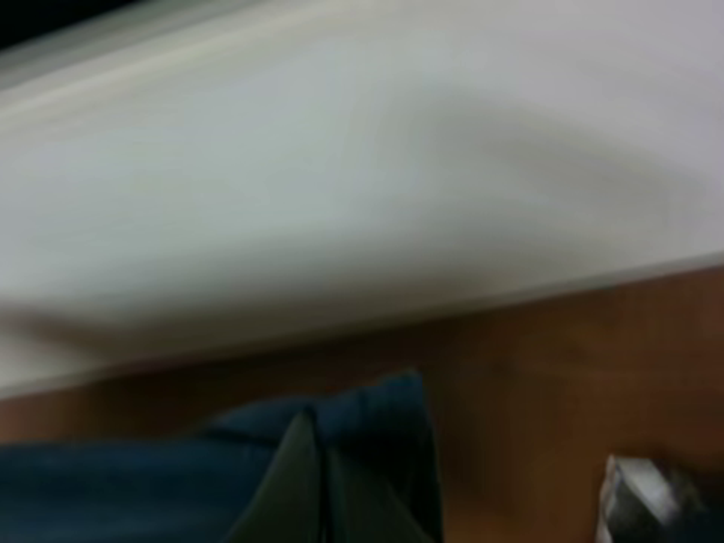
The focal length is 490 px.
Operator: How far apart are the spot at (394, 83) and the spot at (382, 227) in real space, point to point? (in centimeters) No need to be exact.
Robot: distance from the spot at (394, 83) to the spot at (382, 227) is roughly 13 cm
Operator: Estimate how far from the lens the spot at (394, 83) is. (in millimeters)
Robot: The spot at (394, 83) appears at a camera distance of 317 mm.
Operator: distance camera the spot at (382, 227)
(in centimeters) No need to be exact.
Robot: Seen from the camera, the spot at (382, 227) lies at a depth of 42 cm.
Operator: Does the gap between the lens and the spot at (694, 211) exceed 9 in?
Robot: Yes.
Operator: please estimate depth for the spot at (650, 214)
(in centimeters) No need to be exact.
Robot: From the lens, the spot at (650, 214) is about 44 cm away.
